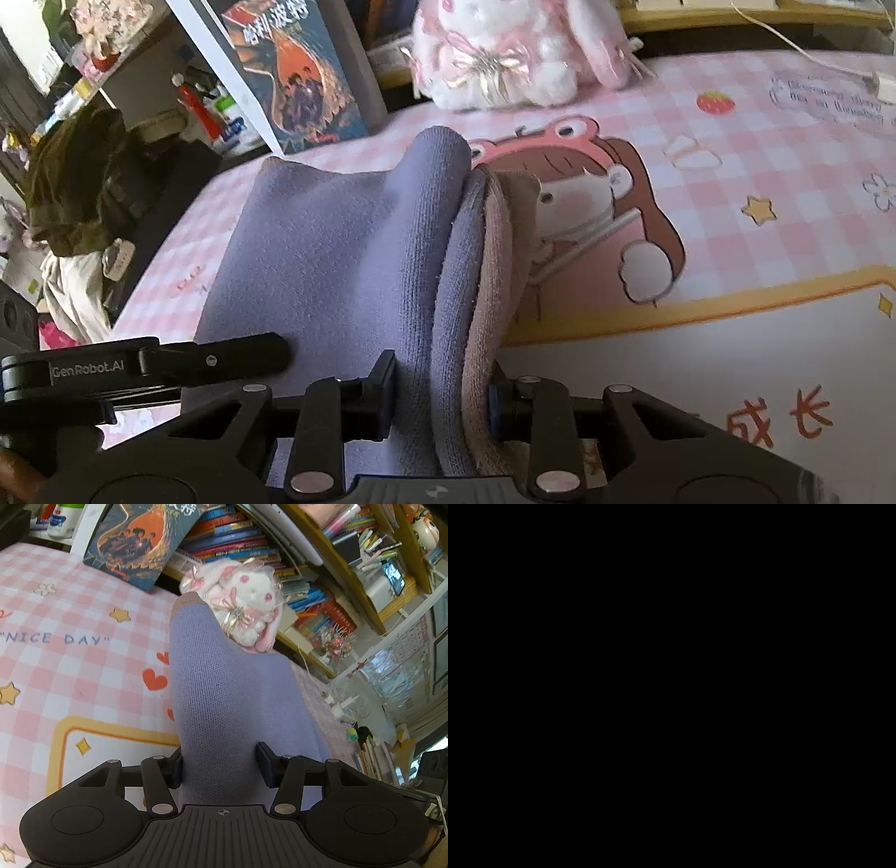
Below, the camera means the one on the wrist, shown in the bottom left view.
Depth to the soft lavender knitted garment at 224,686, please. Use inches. about 5.3 in
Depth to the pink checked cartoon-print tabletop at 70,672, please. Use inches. about 6.9 in
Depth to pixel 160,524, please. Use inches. about 10.3 in
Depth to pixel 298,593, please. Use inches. about 21.1 in
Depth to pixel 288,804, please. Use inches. about 2.4 in
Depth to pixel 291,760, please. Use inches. about 3.8 in
